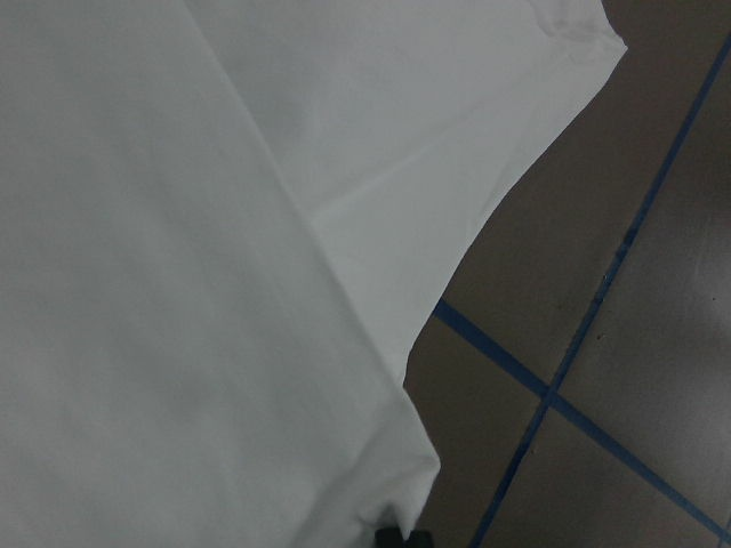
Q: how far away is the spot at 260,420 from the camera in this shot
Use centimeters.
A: 20.6 cm
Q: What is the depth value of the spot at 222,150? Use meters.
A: 0.196 m
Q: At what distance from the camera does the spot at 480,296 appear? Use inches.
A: 12.2 in
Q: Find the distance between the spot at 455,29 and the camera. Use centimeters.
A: 26.5 cm
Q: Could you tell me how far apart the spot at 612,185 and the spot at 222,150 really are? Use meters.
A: 0.280 m
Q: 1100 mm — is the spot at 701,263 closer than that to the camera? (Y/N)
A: Y
